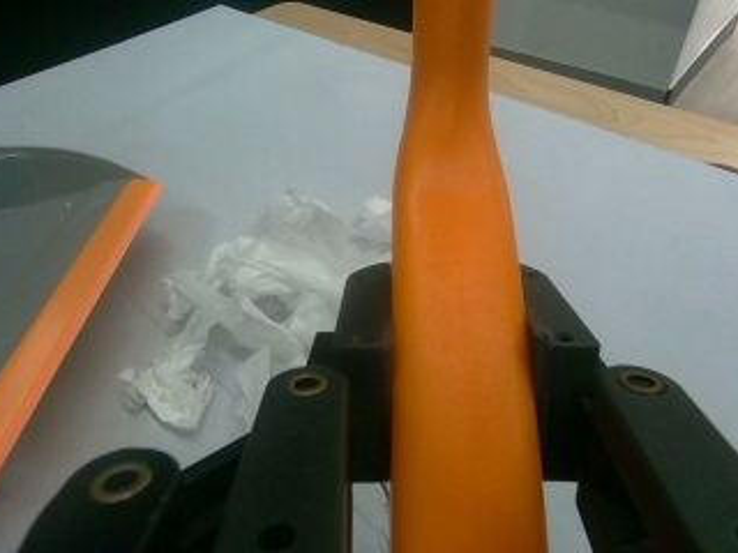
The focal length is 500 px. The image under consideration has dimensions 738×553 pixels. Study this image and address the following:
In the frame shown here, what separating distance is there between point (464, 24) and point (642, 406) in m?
0.080

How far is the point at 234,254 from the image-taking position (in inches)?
9.48

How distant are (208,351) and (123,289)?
0.081m

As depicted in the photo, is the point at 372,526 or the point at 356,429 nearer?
the point at 356,429

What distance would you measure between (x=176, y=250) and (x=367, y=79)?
0.756 feet

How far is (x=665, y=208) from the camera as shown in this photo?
0.286 metres

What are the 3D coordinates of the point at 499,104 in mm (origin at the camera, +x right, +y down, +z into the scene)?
(101, -133, 383)

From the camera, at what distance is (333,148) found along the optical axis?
0.359 metres

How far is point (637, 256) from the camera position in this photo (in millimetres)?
261

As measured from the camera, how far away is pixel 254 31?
51.6 centimetres

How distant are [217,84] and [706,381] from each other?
41.9cm

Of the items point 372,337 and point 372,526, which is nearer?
point 372,337

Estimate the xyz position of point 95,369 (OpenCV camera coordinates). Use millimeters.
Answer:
(-128, 44, 243)

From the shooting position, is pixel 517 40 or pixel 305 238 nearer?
pixel 305 238

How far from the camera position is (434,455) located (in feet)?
0.236

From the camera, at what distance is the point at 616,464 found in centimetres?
6.1

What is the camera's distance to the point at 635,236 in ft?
0.893
